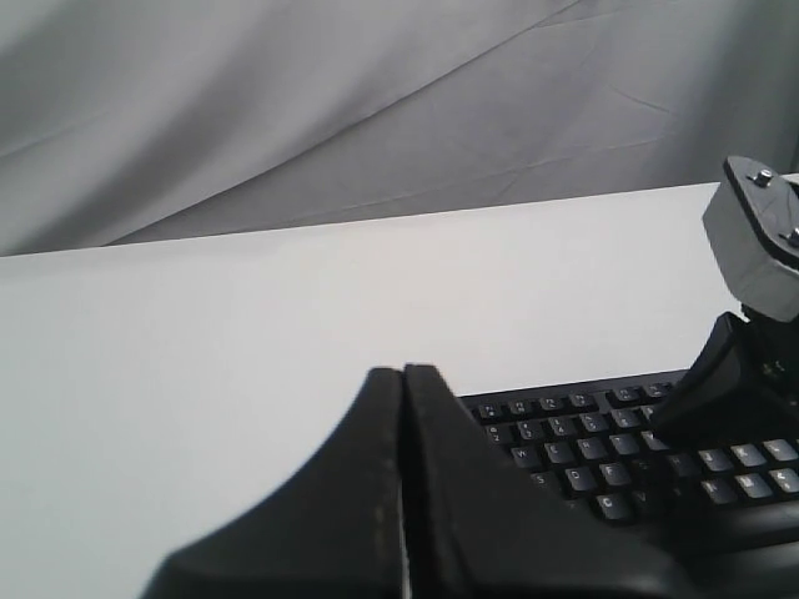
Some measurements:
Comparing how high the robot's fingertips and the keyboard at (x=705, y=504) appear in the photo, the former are higher.
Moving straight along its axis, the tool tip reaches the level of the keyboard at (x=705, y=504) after 15.3 cm.
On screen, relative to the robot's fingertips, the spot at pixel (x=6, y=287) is higher.
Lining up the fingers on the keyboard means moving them 15.5 cm right and 15.0 cm down.
